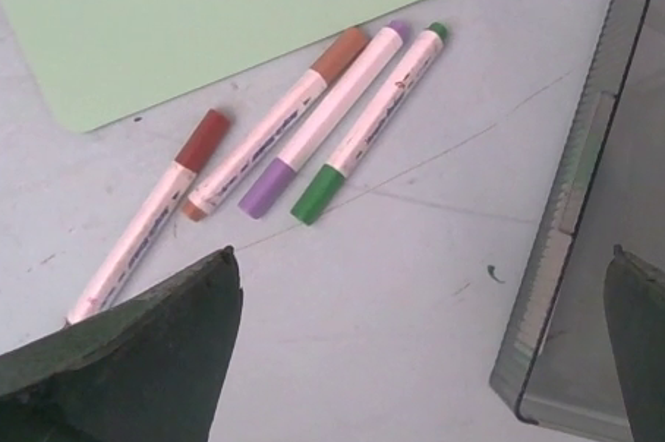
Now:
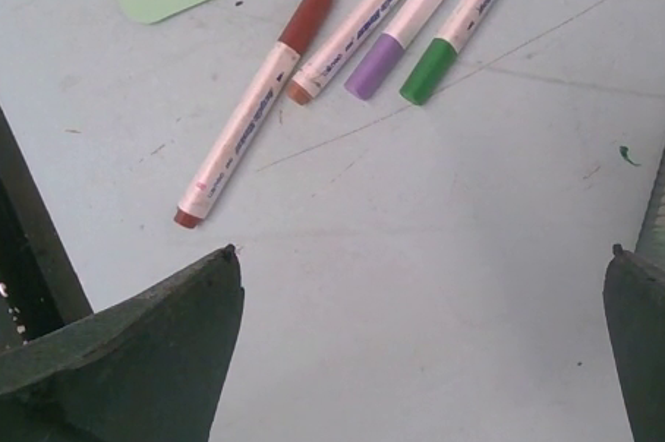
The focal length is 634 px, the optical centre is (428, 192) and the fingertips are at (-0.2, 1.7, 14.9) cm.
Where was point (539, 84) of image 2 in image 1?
[419, 207]
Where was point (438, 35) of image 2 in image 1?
[328, 162]
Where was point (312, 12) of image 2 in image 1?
[210, 134]
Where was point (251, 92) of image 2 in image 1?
[146, 209]
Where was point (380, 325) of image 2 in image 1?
[263, 429]
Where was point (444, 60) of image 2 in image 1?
[333, 185]
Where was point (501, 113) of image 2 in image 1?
[384, 233]
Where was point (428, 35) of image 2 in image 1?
[319, 160]
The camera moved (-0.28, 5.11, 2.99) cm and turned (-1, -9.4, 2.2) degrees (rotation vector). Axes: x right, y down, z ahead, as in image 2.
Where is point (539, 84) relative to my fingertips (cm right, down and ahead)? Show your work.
Match in image 1: (419, 207)
Lens distortion: small
Corrected for the turn = (419, 207) rotated by (1, 9.4, -2.2) degrees = (524, 194)
Disparity in y = 194 - 84 = 110 px
Pixels from centre = 194 - 192 = 2 px
Depth = (focal length · move down - pixels from centre · move ahead) / disparity = (634 · 5.11 - 2 · 2.99) / 110 = (3239.74 - 5.98) / 110 = 3233.76 / 110 = 29.4 cm
Right of the camera = (x - centre x) · depth / focal length = (539 - 428) · 29.4 / 634 = 5.1 cm
Down from the camera = (y - centre y) · depth / focal length = (84 - 192) · 29.4 / 634 = -5.0 cm
Offset = (right, down, depth) - fingertips = (5.1, -5.0, 29.4) - (-0.2, 1.7, 14.9) = (5.3, -6.7, 14.5) cm
Between the fingers? no
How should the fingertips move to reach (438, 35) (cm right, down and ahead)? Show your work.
Match in image 1: (328, 162)
Lens distortion: small
Corrected for the turn = (328, 162) rotated by (1, 9.4, -2.2) degrees = (431, 153)
Disparity in y = 153 - 35 = 118 px
Pixels from centre = 153 - 192 = -39 px
Depth = (focal length · move down - pixels from centre · move ahead) / disparity = (634 · 5.11 - (-39) · 2.99) / 118 = (3239.74 - (-116.61)) / 118 = 3356.35 / 118 = 28.4 cm
Right of the camera = (x - centre x) · depth / focal length = (438 - 428) · 28.4 / 634 = 0.4 cm
Down from the camera = (y - centre y) · depth / focal length = (35 - 192) · 28.4 / 634 = -7.0 cm
Offset = (right, down, depth) - fingertips = (0.4, -7.0, 28.4) - (-0.2, 1.7, 14.9) = (0.6, -8.7, 13.5) cm
Between the fingers? no
